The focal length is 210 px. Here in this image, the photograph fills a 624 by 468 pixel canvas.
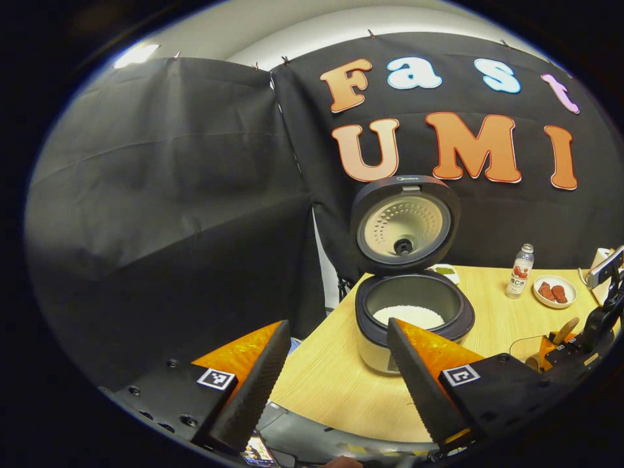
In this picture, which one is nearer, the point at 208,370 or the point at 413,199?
the point at 208,370

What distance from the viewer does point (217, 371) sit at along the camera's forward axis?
7.3 cm

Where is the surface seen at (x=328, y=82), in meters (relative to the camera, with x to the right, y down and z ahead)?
(0.059, -0.859, 0.775)

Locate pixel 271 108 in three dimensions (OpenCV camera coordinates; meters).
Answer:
(-0.240, -0.776, 0.933)

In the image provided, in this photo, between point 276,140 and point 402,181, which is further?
point 276,140

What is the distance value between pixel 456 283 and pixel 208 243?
0.870 m

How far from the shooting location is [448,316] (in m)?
0.330

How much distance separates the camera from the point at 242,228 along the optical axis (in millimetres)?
775

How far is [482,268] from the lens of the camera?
2.021ft

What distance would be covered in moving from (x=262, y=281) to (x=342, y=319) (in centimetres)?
45.0

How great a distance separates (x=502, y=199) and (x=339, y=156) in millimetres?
764

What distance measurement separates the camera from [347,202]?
106.7 centimetres

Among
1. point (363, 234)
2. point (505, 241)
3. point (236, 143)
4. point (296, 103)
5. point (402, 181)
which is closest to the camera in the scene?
point (402, 181)

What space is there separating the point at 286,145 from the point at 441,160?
0.766 meters

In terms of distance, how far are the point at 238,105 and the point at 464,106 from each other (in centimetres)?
96.0

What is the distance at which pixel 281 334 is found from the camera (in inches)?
5.03

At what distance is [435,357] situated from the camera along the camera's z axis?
0.076m

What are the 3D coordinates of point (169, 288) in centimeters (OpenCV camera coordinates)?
(-46.2, 19.4, 53.0)

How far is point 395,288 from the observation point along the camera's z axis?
44.8 cm

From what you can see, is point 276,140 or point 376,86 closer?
point 376,86

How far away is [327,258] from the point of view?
1.255 meters

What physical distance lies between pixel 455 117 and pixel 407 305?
75.1 cm

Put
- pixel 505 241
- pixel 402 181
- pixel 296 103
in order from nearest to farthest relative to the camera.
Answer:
pixel 402 181 → pixel 505 241 → pixel 296 103
